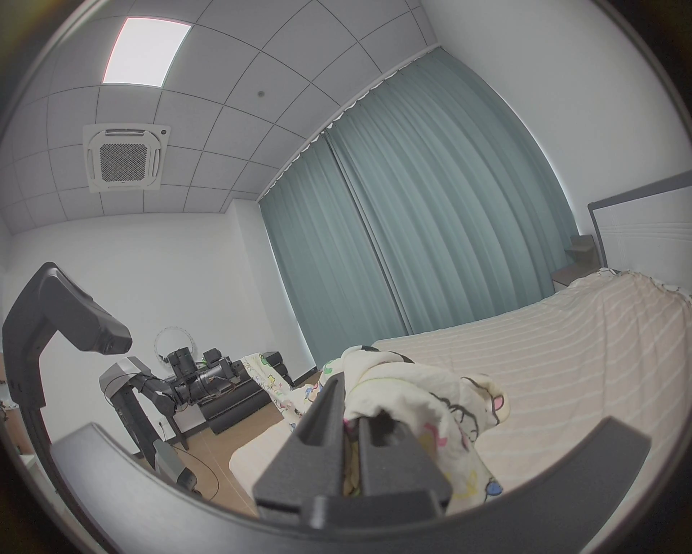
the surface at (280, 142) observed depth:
192 centimetres
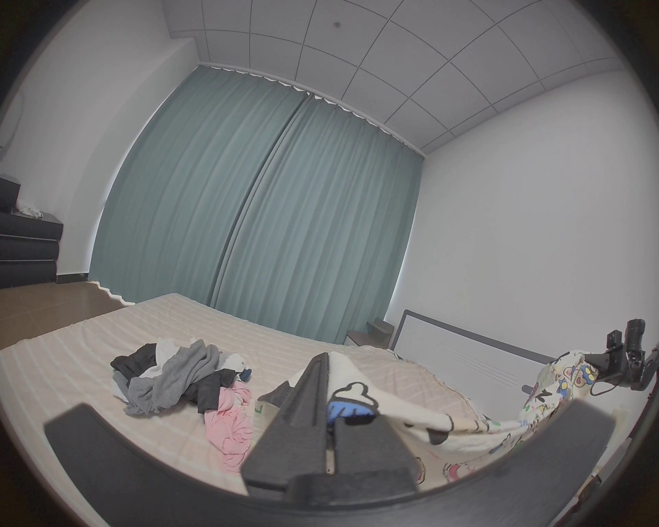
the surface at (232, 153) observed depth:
139 centimetres
